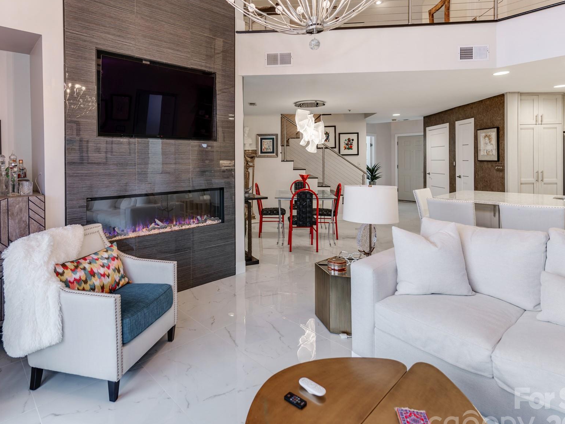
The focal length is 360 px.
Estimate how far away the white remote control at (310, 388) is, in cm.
131.9
